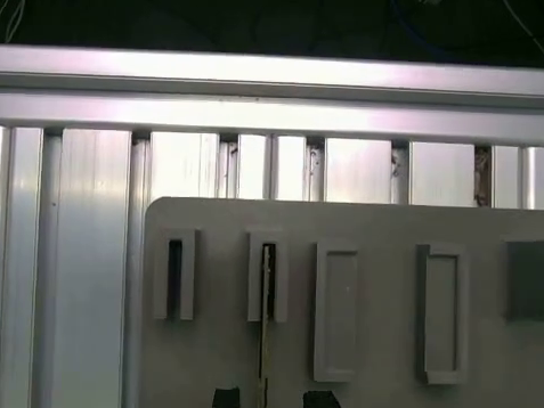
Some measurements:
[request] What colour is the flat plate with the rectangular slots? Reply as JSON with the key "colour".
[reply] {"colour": "grey"}
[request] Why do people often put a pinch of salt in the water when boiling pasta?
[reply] To season it
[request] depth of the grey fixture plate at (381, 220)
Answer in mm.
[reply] 202 mm
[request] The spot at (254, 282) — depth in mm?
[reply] 175 mm
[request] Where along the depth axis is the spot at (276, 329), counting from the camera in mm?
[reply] 193 mm
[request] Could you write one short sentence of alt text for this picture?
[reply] A robot's gripper works above a flat plate with raised rectangular slots, resting on ribbed metal profiles.
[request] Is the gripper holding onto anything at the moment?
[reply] Apparently not; its fingers look open
